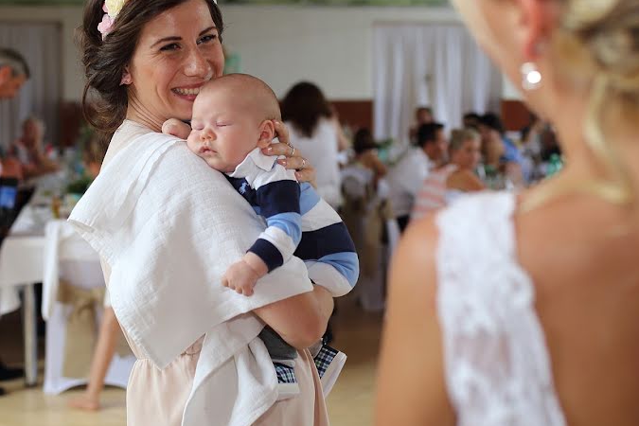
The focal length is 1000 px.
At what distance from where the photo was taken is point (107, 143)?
2249 millimetres

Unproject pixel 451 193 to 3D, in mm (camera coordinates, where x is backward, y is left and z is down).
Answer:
(-6247, -821, -121)

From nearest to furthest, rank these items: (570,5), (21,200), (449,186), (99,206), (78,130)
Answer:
1. (570,5)
2. (99,206)
3. (449,186)
4. (21,200)
5. (78,130)

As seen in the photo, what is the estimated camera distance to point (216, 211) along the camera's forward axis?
173cm

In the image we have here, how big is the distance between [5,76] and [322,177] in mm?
2187

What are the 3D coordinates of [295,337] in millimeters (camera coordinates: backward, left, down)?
(-1774, 41, 219)

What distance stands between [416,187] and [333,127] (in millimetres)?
1254

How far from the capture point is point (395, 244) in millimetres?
7919

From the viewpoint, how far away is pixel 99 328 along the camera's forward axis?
18.9 ft

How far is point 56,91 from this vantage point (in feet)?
55.2

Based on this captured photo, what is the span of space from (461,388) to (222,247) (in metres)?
0.83

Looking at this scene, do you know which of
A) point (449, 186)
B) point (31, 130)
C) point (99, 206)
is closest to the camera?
point (99, 206)

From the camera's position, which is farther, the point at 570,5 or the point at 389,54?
the point at 389,54

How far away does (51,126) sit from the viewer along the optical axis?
16.7 m

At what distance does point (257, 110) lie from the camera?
188cm

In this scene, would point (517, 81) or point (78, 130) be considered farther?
point (78, 130)

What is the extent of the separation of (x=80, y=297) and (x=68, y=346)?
317 millimetres

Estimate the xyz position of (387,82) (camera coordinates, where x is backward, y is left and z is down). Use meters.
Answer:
(-17.79, -1.21, -2.31)

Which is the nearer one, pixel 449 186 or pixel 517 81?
pixel 517 81

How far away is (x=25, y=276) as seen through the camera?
18.8 feet

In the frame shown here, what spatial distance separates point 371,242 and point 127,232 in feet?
20.2

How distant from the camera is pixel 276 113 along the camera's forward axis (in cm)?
193

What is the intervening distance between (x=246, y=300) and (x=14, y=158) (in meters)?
8.22
